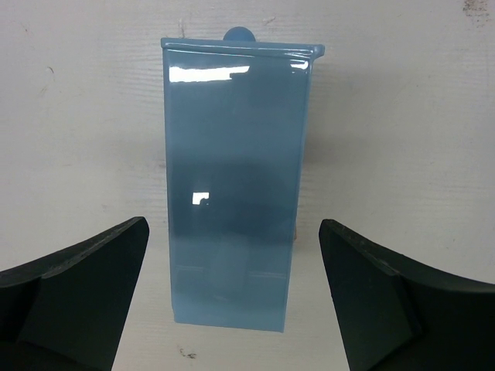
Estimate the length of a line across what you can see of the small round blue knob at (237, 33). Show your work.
Real size: about 1.8 cm
Endpoints: (226, 33), (253, 34)
Size in the image = sqrt((253 - 226)^2 + (34 - 33)^2) = 27 px
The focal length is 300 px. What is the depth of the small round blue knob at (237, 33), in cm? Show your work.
Depth = focal length * real size / size in the image = 300 * 1.8 / 27 = 20.0 cm
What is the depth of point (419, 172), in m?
0.230
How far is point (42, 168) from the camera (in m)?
0.233
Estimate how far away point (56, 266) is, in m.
0.086
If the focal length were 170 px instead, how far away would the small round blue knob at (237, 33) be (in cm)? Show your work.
Depth = focal length * real size / size in the image = 170 * 1.8 / 27 = 11.3 cm
